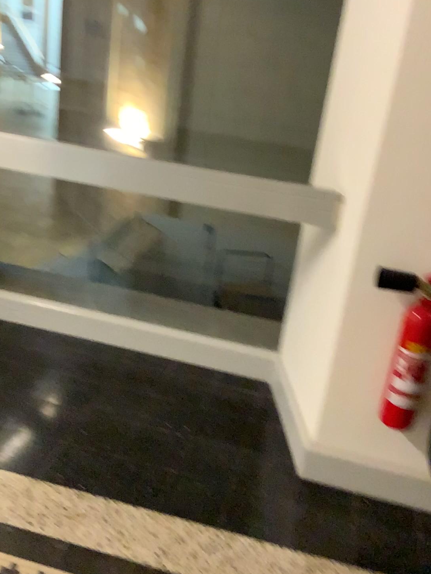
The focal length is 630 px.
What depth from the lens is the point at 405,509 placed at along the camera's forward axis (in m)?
2.10

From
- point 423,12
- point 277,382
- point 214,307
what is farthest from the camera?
point 214,307

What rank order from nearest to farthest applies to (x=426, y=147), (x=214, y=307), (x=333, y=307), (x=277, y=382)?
(x=426, y=147), (x=333, y=307), (x=277, y=382), (x=214, y=307)

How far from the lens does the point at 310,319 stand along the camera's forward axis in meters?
2.29

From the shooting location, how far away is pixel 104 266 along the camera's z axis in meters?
3.22

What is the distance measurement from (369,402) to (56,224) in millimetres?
1539

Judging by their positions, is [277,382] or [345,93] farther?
[277,382]

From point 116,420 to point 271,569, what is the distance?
2.67 ft

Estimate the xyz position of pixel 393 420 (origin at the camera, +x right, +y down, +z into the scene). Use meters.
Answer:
(0.55, 0.41, 1.98)

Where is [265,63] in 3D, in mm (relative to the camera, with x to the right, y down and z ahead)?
(186, -836, 2346)

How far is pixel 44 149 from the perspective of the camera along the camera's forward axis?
86.7 inches

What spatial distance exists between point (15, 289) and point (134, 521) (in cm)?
147

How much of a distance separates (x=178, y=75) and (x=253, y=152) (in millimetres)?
416

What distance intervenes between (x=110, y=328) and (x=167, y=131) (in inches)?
36.2

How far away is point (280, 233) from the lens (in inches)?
105

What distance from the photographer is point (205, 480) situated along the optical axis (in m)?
2.12

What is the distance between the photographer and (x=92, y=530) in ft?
6.07

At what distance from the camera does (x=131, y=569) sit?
174 centimetres

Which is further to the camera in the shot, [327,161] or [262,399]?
[262,399]

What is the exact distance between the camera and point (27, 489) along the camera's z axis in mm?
1969

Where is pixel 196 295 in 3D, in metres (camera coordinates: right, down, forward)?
(-0.09, 0.04, 3.00)

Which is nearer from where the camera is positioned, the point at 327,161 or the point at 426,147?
the point at 426,147

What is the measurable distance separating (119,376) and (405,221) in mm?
1359
